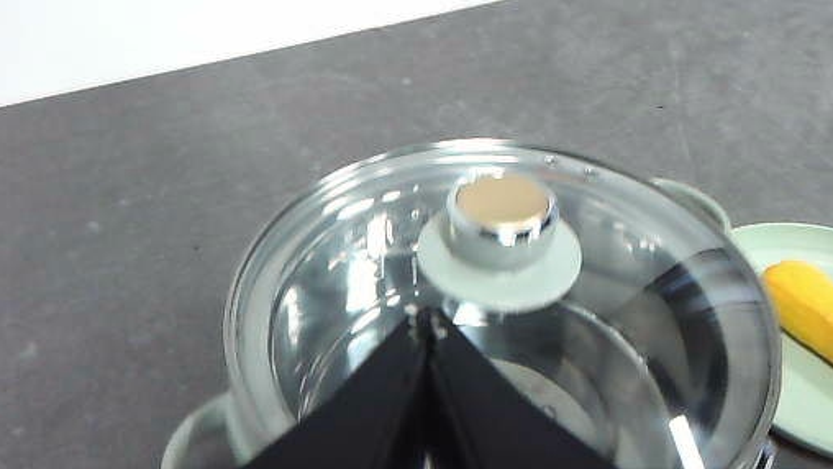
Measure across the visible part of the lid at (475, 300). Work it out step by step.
Real size ≈ 24.0 cm
Edge pixels: (235, 285), (772, 320)
Size in pixels = √((772 - 235)² + (320 - 285)²) = 538 px
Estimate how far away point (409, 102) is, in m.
0.719
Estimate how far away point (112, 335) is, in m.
0.494
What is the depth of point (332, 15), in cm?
81.8
